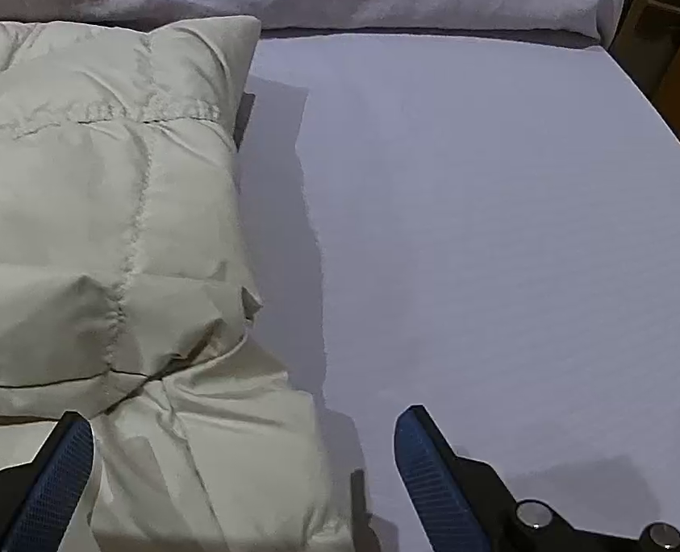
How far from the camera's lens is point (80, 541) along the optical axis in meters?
0.109

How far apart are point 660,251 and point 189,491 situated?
29.3cm

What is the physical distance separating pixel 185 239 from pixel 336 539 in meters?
0.098

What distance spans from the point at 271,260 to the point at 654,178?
0.896 feet

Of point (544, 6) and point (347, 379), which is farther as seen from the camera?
point (544, 6)

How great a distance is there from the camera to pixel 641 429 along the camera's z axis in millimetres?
213

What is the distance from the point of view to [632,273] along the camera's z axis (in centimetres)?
25.7

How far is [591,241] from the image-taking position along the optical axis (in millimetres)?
263

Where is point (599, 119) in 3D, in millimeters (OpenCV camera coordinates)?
(194, -111, 320)

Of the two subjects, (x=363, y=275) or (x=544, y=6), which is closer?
(x=363, y=275)

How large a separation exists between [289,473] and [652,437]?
19.6cm

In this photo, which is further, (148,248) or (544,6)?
(544,6)

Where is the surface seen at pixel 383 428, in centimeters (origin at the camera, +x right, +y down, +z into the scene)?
(1.9, 6.2, 20.0)

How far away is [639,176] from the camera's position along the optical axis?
29.8 cm

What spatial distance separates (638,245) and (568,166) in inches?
2.58

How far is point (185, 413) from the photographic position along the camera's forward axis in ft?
0.444

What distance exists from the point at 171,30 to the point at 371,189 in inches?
5.19

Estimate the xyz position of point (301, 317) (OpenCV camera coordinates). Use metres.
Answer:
(-0.017, 0.018, 0.226)

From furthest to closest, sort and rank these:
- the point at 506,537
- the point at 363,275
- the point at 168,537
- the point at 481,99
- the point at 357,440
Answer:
the point at 481,99, the point at 363,275, the point at 357,440, the point at 168,537, the point at 506,537

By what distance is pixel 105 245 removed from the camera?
130 millimetres

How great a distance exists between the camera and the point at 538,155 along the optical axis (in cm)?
29.1

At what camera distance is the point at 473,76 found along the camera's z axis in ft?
1.069

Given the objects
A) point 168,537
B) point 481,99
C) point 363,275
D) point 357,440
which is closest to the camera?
point 168,537
